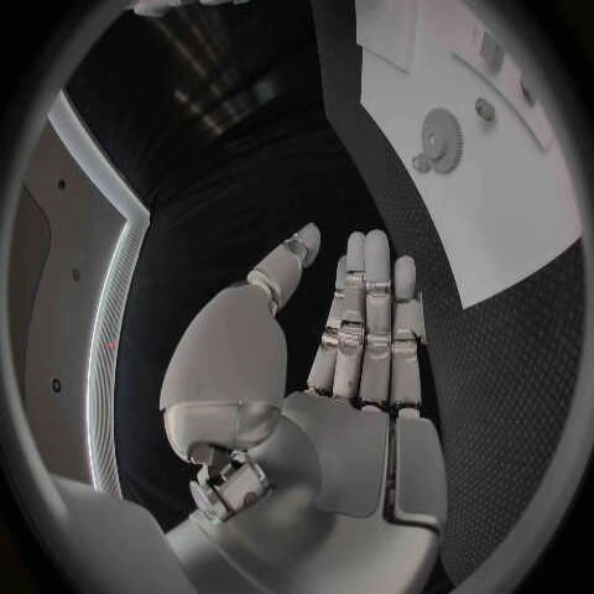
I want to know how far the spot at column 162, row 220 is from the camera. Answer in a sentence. In camera coordinates, the spot at column 162, row 220 has a depth of 125.8 cm.
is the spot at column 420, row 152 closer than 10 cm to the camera No
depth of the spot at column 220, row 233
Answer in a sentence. The estimated depth of the spot at column 220, row 233 from the camera is 101.0 cm.
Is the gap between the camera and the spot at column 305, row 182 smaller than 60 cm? No
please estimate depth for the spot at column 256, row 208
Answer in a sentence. The spot at column 256, row 208 is at a depth of 100.8 cm.
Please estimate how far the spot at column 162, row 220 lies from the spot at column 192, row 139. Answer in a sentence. A string stretched from the spot at column 162, row 220 to the spot at column 192, row 139 would measure 68.2 cm.
